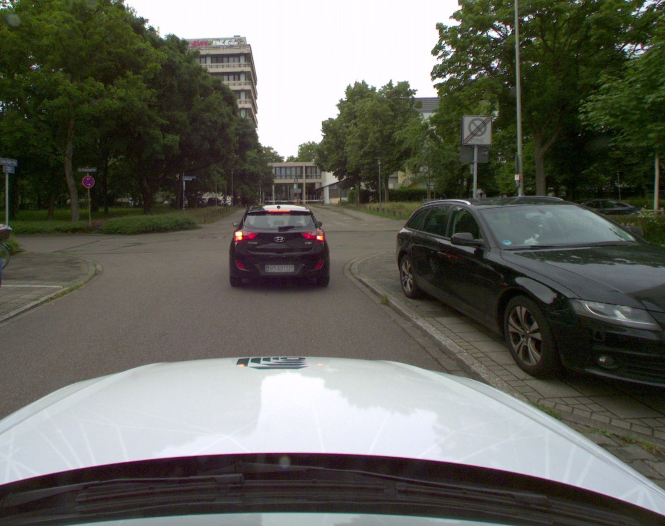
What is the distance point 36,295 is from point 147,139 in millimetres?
18166

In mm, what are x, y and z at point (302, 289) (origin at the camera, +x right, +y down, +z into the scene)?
(-566, 425, 7272)

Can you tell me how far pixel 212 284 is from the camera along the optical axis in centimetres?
766

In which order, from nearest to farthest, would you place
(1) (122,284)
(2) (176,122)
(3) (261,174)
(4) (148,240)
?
(1) (122,284) → (4) (148,240) → (2) (176,122) → (3) (261,174)

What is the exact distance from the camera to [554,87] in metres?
21.3

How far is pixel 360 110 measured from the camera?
41.5 metres

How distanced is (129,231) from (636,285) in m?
20.5

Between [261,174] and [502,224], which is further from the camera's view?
[261,174]

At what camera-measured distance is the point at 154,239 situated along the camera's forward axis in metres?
16.5

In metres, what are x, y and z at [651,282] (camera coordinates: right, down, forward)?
(2.19, 0.10, 3.42)

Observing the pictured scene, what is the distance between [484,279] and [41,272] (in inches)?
366

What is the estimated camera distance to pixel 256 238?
7.03 m

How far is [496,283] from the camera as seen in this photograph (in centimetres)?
425

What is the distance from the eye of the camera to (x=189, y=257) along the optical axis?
11.3 metres

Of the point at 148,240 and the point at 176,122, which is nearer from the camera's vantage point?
the point at 148,240

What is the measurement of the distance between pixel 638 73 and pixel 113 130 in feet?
82.8

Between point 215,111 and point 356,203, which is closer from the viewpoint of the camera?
point 215,111

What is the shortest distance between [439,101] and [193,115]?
14363 mm

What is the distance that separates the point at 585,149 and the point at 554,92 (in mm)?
9635

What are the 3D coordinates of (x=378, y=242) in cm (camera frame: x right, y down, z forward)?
(148, -71, 1507)

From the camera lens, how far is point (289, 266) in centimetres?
705

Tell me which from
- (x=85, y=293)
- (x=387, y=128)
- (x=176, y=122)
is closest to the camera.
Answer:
(x=85, y=293)

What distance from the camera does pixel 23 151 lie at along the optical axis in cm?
2093
